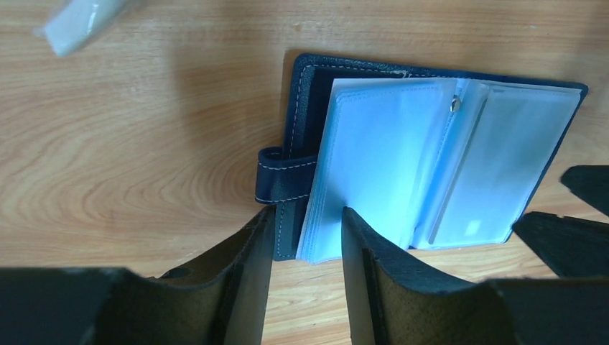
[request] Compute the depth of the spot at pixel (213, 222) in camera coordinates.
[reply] about 14.7 cm
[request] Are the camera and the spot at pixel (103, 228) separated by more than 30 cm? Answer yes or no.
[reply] no
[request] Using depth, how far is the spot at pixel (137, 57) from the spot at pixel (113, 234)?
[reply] about 7.9 cm
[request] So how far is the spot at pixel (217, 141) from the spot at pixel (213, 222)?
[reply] about 4.2 cm
